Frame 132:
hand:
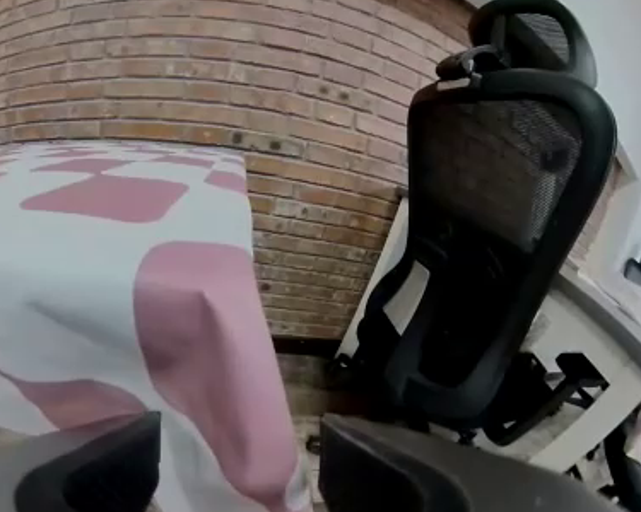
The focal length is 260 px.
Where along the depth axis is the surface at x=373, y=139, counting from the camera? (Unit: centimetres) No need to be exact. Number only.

81

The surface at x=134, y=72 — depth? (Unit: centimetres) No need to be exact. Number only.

53

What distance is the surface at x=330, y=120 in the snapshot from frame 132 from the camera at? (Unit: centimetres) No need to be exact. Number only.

76

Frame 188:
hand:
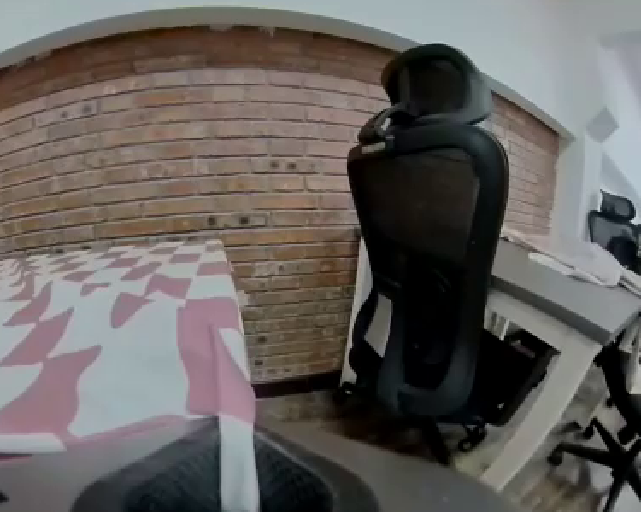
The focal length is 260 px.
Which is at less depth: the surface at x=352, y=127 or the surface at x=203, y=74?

surface at x=203, y=74

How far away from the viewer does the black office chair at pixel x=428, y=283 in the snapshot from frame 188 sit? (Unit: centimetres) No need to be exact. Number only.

59

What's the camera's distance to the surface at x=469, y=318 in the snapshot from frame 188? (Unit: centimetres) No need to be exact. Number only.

52

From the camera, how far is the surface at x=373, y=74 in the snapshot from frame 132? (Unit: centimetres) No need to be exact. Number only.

73

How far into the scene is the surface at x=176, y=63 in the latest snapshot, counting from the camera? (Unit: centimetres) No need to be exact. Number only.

66

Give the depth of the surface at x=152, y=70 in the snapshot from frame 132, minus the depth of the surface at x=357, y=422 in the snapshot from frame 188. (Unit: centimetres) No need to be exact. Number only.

-47

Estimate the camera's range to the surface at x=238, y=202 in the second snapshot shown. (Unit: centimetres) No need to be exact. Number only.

84

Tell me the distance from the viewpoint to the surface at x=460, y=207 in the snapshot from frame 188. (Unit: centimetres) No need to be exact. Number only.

46

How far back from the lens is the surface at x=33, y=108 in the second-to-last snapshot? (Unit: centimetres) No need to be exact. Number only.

44

